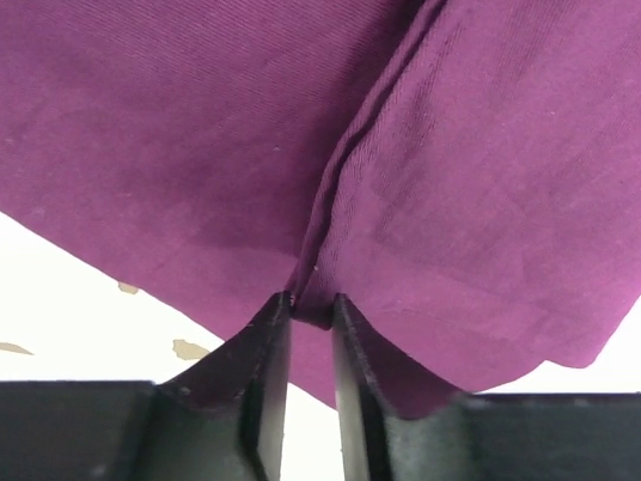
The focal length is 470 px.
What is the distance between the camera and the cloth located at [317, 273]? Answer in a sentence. Looking through the camera, the cloth located at [317, 273] is about 14.4 centimeters away.
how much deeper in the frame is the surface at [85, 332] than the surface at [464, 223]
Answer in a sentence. The depth of the surface at [85, 332] exceeds that of the surface at [464, 223] by 4.4 centimeters.
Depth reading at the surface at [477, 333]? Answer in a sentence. The z-distance from the camera to the surface at [477, 333] is 19.8 centimeters.
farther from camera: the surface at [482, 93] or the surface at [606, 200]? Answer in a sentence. Measured from the camera, the farther of the surface at [482, 93] and the surface at [606, 200] is the surface at [606, 200].
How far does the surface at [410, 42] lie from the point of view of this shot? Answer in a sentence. The surface at [410, 42] has a depth from the camera of 10.2 centimeters.
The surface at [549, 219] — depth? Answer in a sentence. Along the camera's viewing axis, the surface at [549, 219] is 14.7 centimeters out.
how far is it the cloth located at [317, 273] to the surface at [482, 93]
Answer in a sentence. A string stretched from the cloth located at [317, 273] to the surface at [482, 93] would measure 6.7 centimeters.
